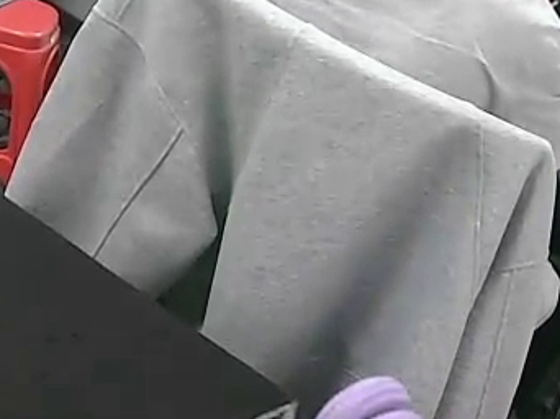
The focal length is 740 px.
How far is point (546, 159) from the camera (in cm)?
72.3
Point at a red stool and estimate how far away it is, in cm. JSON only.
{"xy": [15, 36], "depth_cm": 163.0}
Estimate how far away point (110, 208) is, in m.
0.845
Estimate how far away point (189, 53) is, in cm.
76.1
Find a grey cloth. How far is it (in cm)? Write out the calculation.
Location: (375, 211)
Edge pixels: (56, 80), (531, 331)
Span in pixels = sqrt((531 - 56)**2 + (331 - 80)**2) = 537 px
Physical span ~ 58.0 cm
Distance = focal length * physical span / span in pixels = 740 * 58.0 / 537 = 79.9 cm
